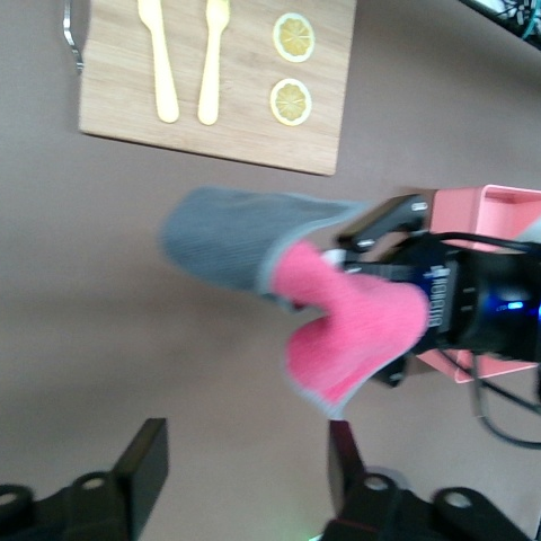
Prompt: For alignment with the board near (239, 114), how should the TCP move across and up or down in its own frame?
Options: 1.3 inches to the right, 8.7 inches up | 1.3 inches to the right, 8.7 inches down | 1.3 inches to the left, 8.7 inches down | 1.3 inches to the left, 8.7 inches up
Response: 1.3 inches to the left, 8.7 inches up

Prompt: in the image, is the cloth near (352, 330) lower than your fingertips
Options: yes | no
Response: no

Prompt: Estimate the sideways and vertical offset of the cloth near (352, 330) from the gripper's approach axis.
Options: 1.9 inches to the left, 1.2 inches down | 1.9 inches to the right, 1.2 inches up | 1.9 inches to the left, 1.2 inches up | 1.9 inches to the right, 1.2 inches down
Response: 1.9 inches to the right, 1.2 inches up

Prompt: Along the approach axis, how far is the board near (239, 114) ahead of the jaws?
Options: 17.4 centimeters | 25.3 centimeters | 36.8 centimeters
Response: 36.8 centimeters

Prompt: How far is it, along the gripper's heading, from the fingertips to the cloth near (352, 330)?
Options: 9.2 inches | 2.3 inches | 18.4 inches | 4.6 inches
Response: 2.3 inches

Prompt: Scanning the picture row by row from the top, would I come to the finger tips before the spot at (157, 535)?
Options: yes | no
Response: yes

